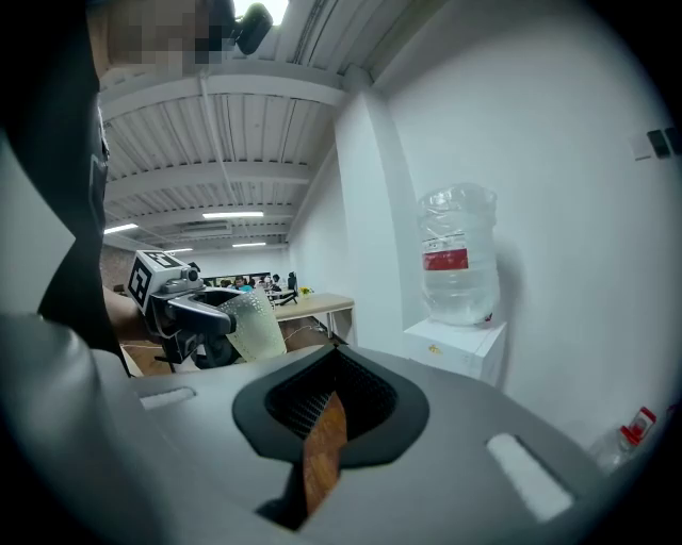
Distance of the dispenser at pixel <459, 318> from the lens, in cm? 44.6cm
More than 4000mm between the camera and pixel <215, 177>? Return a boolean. false
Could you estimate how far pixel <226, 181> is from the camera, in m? 1.967m
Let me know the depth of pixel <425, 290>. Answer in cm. 54.8cm
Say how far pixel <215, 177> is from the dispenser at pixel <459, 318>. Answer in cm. 311.5cm
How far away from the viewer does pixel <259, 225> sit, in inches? 189.6in
